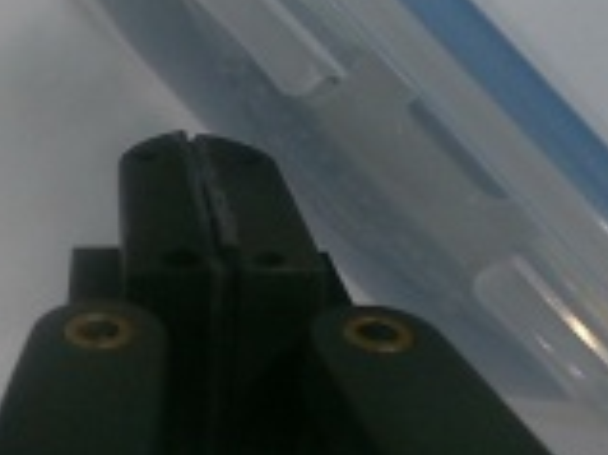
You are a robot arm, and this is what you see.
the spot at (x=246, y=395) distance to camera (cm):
8.8
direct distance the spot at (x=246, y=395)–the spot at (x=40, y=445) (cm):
3.0
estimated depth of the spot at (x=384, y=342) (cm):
8.4
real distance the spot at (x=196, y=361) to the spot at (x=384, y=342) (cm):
1.9
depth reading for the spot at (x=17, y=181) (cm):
14.9
